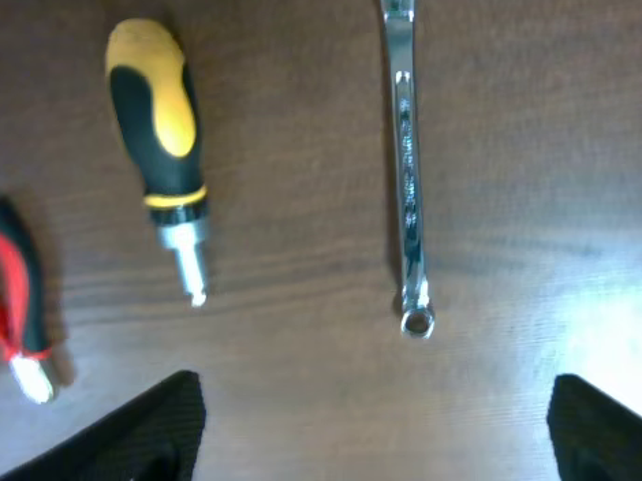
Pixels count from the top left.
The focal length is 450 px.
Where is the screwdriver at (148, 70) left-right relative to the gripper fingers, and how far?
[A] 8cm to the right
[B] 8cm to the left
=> B
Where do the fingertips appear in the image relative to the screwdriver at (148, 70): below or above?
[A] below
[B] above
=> A
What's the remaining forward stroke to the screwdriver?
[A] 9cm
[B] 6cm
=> A
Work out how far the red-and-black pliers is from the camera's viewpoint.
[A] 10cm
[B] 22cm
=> B
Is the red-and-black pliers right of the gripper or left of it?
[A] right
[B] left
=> B
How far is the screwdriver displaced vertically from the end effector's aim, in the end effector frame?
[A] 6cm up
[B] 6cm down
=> A
